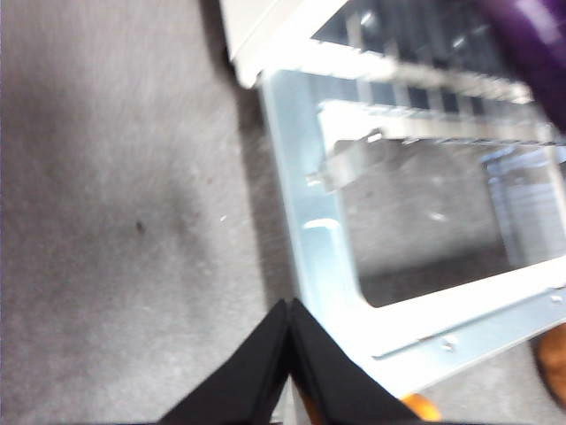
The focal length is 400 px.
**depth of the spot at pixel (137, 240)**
roughly 0.185 m

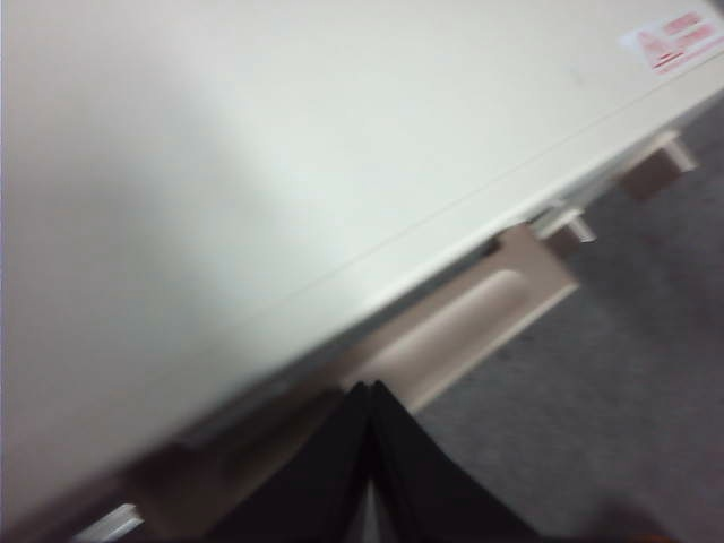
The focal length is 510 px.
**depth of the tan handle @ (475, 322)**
roughly 0.145 m

